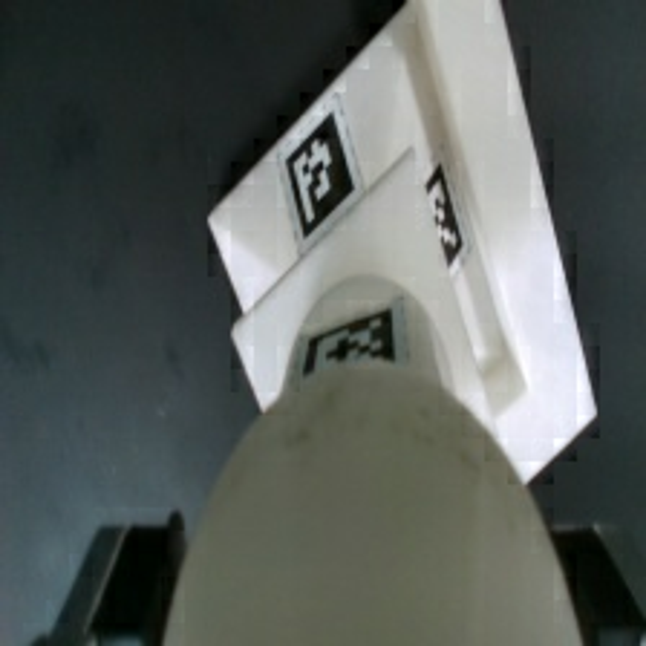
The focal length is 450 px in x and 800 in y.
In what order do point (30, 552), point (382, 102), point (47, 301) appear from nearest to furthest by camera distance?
point (382, 102) → point (47, 301) → point (30, 552)

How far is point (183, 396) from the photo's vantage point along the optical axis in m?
0.198

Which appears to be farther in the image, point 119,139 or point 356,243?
point 119,139

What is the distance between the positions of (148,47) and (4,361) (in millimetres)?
100

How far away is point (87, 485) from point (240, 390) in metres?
0.074

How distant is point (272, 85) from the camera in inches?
6.88

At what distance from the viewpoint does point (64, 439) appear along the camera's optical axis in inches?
7.92

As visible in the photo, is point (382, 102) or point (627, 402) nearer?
point (382, 102)

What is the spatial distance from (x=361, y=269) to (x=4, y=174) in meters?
0.150

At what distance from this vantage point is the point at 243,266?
17.5cm

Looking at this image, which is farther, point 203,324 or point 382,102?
point 203,324

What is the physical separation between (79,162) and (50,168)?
1.2 cm

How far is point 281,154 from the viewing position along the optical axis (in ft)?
0.564

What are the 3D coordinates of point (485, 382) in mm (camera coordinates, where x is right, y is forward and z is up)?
(63, 182, -14)

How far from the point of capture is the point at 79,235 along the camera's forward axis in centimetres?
18.5

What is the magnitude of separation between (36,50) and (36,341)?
2.64 inches

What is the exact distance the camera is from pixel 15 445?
0.661ft

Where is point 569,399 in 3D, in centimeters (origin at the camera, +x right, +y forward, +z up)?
(8.9, 16.8, -1.7)

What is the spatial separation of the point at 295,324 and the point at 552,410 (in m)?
0.102

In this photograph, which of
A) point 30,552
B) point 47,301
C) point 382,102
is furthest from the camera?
point 30,552

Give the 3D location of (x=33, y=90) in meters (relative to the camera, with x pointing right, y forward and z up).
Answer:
(-0.112, 0.174, 0.049)

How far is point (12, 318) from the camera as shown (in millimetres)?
191

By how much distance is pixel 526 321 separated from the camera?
16.1cm
